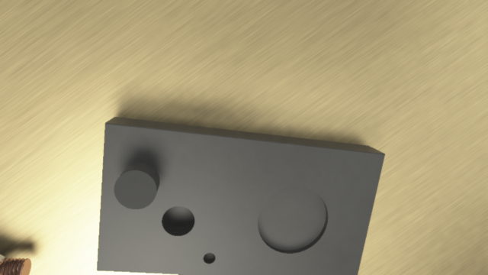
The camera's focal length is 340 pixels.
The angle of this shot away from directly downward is 14°.
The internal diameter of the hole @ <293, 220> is 0.040 m.
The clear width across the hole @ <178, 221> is 0.017 m.
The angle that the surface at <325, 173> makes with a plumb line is 90°.
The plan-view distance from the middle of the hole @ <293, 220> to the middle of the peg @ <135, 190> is 0.085 m.
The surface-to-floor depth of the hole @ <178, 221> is 0.011 m.
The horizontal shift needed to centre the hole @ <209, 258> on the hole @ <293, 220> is 0.051 m.
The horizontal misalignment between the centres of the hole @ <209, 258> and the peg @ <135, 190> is 0.058 m.
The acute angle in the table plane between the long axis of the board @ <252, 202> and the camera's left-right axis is 8°.
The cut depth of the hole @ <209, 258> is 0.004 m.
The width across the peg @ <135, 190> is 0.020 m.
